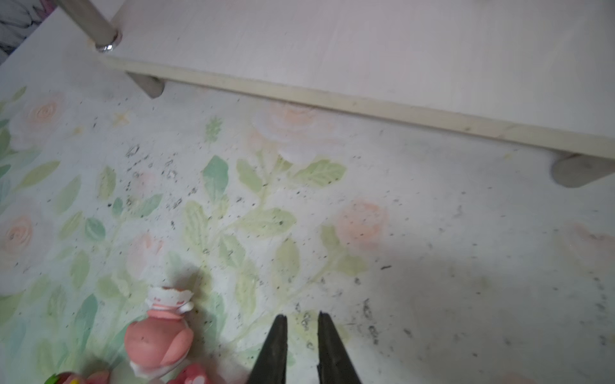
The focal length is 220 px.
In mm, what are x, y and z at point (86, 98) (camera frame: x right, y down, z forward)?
(-312, -143, 312)

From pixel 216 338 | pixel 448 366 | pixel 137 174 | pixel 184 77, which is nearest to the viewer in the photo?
pixel 448 366

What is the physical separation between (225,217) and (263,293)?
0.266 feet

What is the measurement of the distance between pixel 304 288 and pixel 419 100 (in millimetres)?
168

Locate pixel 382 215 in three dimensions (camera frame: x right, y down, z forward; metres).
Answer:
(0.076, 0.011, 0.201)

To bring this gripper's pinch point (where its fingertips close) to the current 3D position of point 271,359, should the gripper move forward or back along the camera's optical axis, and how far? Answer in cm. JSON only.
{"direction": "back", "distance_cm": 2.7}

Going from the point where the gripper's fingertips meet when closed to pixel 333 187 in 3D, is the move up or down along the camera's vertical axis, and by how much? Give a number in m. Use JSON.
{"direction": "up", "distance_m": 0.065}

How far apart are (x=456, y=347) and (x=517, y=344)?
42 millimetres

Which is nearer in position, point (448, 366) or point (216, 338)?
point (448, 366)

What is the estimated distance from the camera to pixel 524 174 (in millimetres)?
194

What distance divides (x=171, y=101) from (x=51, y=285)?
23.5cm

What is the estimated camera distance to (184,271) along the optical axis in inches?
8.37

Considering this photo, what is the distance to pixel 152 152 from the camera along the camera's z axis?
264 millimetres

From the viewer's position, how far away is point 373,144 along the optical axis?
0.224 meters

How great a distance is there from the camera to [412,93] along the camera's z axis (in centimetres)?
15.9

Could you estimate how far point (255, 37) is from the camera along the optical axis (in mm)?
203

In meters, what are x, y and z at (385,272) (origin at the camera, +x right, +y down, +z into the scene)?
(0.073, 0.056, 0.186)

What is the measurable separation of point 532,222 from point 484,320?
0.089 metres

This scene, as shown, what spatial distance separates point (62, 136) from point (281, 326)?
1.331 feet

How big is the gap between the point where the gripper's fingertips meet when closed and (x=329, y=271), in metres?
0.102

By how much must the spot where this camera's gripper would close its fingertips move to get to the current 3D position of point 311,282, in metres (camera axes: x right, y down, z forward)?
(0.010, 0.015, 0.098)

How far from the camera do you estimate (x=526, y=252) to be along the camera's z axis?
0.175m

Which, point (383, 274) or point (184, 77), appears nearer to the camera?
point (383, 274)

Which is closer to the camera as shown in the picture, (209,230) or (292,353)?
(292,353)

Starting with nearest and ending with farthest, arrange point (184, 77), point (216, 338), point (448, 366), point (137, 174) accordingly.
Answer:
1. point (448, 366)
2. point (216, 338)
3. point (184, 77)
4. point (137, 174)

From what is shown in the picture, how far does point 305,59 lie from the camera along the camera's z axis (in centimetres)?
18.5

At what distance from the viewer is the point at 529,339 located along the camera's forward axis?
0.520 feet
